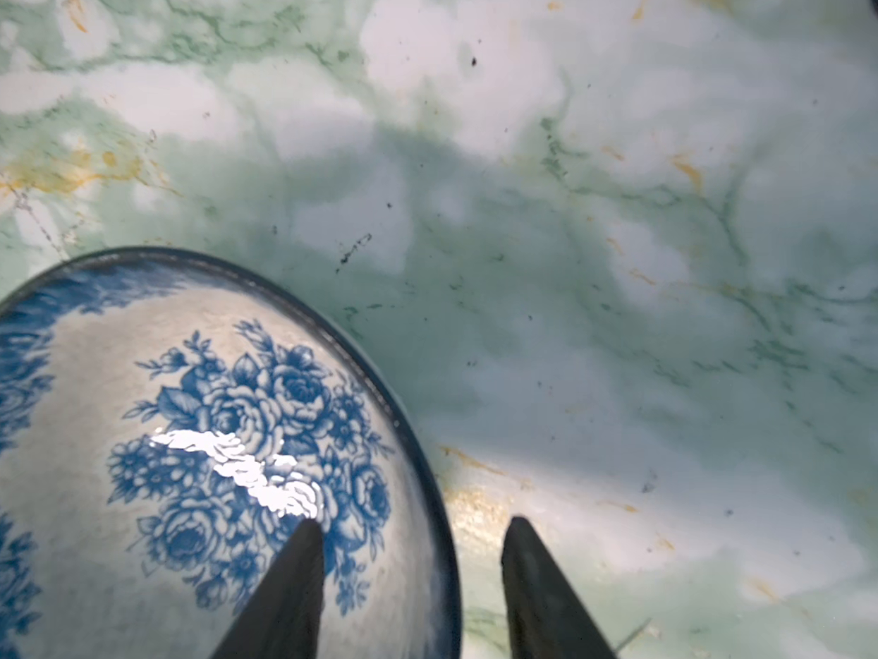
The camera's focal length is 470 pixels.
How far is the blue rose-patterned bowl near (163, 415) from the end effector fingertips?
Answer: Around 7.8 cm
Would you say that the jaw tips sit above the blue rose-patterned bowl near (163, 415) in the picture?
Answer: No
